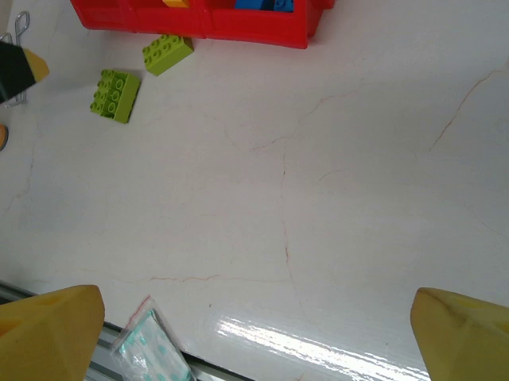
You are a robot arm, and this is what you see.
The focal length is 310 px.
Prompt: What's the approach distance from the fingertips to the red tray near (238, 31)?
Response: Approx. 10.6in.

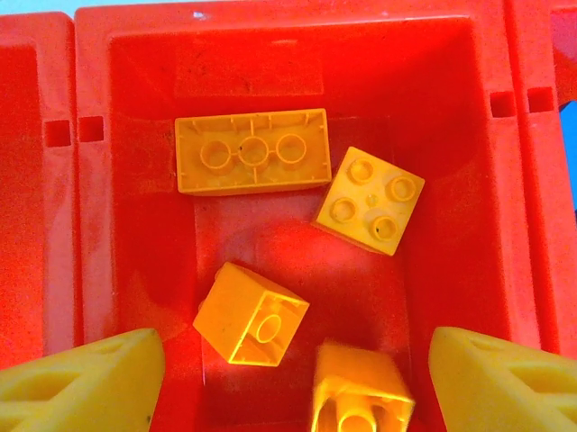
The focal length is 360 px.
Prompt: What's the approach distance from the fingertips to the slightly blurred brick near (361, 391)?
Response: Approx. 0.5in.

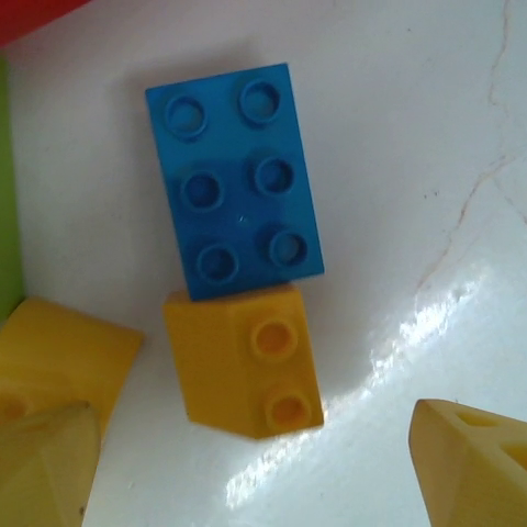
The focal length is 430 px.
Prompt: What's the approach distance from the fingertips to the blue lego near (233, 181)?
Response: Approx. 1.0in.

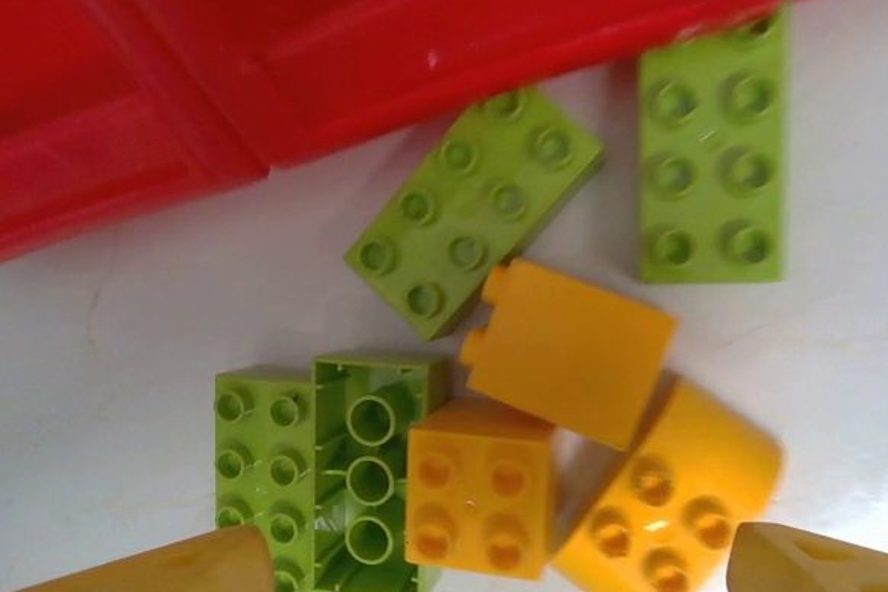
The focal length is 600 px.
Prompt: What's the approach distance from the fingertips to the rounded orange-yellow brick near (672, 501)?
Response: Approx. 1.7in.

